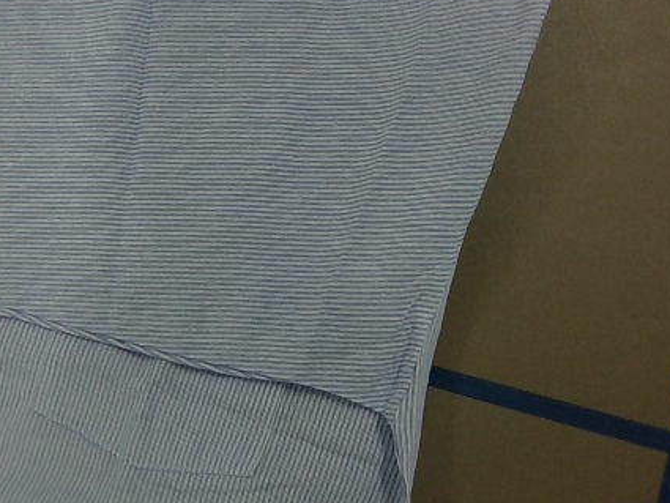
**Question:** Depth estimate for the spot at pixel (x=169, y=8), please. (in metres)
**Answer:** ~0.364 metres.

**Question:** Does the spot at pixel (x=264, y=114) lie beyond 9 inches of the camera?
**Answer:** Yes.

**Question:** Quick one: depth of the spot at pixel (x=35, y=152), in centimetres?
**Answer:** ~35.6 centimetres.

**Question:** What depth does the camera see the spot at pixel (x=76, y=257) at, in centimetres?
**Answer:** ~34.9 centimetres.

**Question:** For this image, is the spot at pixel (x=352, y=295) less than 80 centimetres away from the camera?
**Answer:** Yes.

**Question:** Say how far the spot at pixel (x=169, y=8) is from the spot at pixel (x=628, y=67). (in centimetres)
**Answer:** ~22.8 centimetres.

